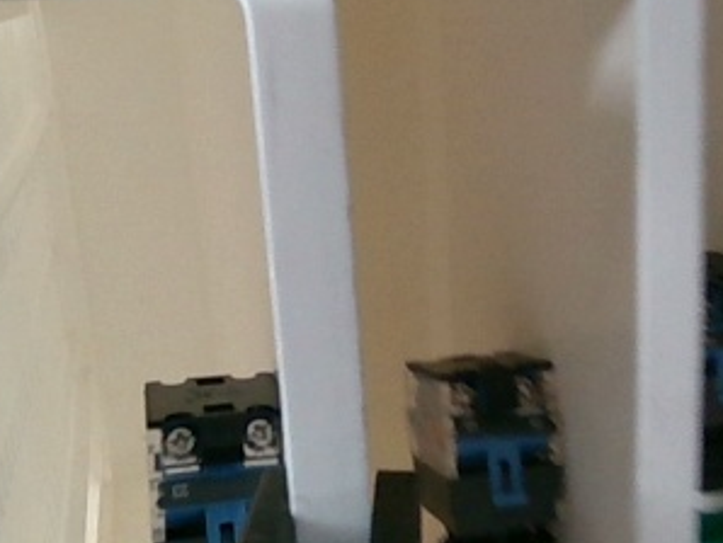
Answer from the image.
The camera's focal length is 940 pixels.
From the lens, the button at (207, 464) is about 222 millimetres away.
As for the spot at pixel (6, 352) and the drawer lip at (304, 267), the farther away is the spot at pixel (6, 352).
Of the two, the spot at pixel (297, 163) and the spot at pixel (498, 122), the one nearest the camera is the spot at pixel (297, 163).
